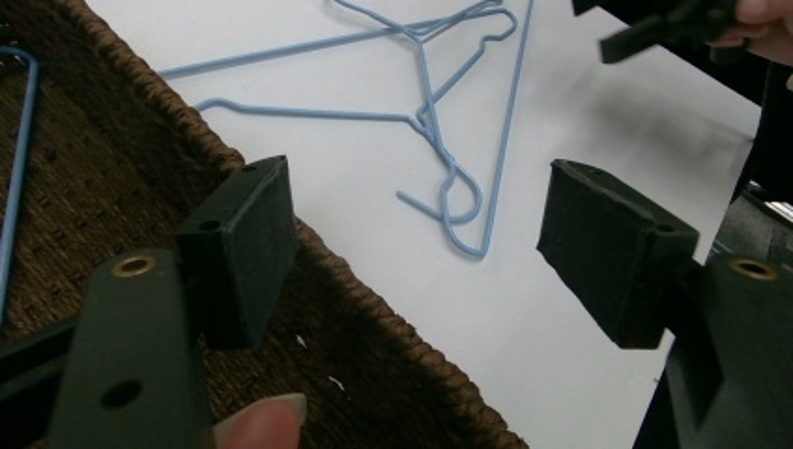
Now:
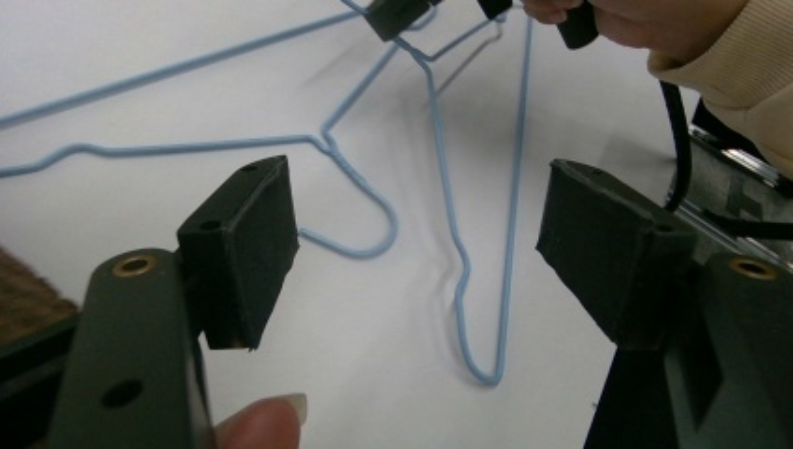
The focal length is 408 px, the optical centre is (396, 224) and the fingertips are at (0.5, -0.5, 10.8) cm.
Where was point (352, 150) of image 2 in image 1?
[444, 132]
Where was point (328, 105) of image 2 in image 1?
[423, 93]
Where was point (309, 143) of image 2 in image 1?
[406, 122]
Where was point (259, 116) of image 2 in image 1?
[364, 95]
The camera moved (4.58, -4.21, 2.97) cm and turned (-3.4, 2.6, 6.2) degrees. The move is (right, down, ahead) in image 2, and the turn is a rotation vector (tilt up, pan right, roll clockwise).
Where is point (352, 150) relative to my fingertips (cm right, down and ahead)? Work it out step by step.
Same point in image 1: (444, 132)
Lens distortion: small
Without the rotation = (444, 132) rotated by (3.4, -2.6, -6.2) degrees = (414, 103)
Disparity in x = 414 − 352 = 62 px
Pixels from centre = 414 − 396 = 18 px
Depth = (focal length × move right − pixels from centre × move ahead) / disparity = (408 × 4.58 − 18 × 2.97) / 62 = (1868.64 − 53.46) / 62 = 1815.18 / 62 = 29.3 cm
Right of the camera = (x − centre x) × depth / focal length = (352 − 396) × 29.3 / 408 = -3.2 cm
Down from the camera = (y − centre y) × depth / focal length = (150 − 224) × 29.3 / 408 = -5.3 cm
Offset = (right, down, depth) − fingertips = (-3.2, -5.3, 29.3) − (0.5, -0.5, 10.8) = (-3.7, -4.8, 18.5) cm
Would closing now pinch that exact spot? no
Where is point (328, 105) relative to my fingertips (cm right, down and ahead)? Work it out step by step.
Same point in image 1: (423, 93)
Lens distortion: small
Without the rotation = (423, 93) rotated by (3.4, -2.6, -6.2) degrees = (389, 65)
Disparity in x = 389 − 328 = 61 px
Pixels from centre = 389 − 396 = -7 px
Depth = (focal length × move right − pixels from centre × move ahead) / disparity = (408 × 4.58 − (-7) × 2.97) / 61 = (1868.64 − (-20.79)) / 61 = 1889.43 / 61 = 31.0 cm
Right of the camera = (x − centre x) × depth / focal length = (328 − 396) × 31.0 / 408 = -5.2 cm
Down from the camera = (y − centre y) × depth / focal length = (105 − 224) × 31.0 / 408 = -9.0 cm
Offset = (right, down, depth) − fingertips = (-5.2, -9.0, 31.0) − (0.5, -0.5, 10.8) = (-5.7, -8.5, 20.2) cm
Would closing now pinch that exact spot? no
